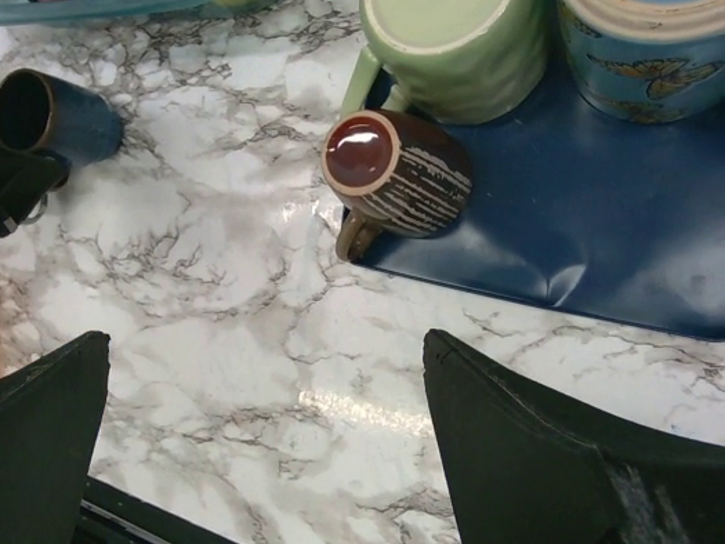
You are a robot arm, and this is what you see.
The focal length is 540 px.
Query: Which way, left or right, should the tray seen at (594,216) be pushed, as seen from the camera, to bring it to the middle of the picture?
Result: left
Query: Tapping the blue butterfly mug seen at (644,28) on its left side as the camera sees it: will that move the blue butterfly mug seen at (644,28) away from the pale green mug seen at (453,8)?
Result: yes
